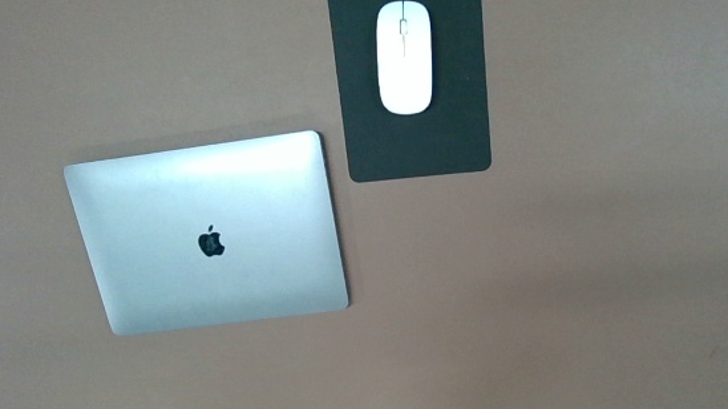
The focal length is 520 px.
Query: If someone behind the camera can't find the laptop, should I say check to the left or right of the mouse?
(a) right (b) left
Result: (b) left
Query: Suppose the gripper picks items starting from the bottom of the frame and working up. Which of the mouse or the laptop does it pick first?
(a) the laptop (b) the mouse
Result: (a) the laptop
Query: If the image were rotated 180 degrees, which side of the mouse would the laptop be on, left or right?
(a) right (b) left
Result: (a) right
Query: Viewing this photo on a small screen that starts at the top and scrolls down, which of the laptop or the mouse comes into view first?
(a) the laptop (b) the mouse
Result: (b) the mouse
